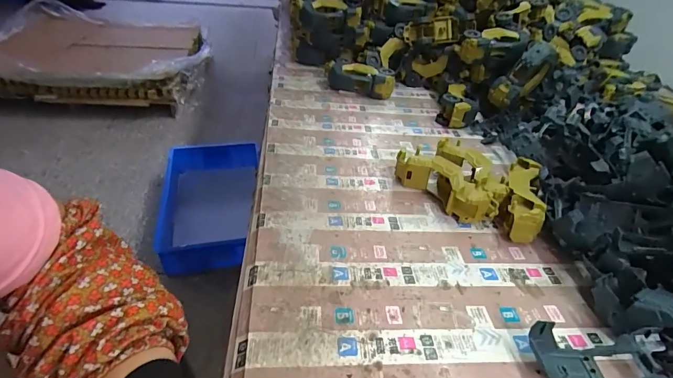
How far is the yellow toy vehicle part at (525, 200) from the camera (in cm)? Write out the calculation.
Opposite edges: (526, 158), (526, 243)
Actual size ≈ 12.8 cm
Size in the image = 243 - 158 = 85 px
Focal length ≈ 370 px
Depth = focal length * actual size / size in the image = 370 * 12.8 / 85 = 55.7 cm
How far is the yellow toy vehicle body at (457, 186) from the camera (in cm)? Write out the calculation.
Opposite edges: (399, 150), (498, 214)
Actual size ≈ 18.9 cm
Size in the image = sqrt((498 - 399)^2 + (214 - 150)^2) = 118 px
Depth = focal length * actual size / size in the image = 370 * 18.9 / 118 = 59.3 cm
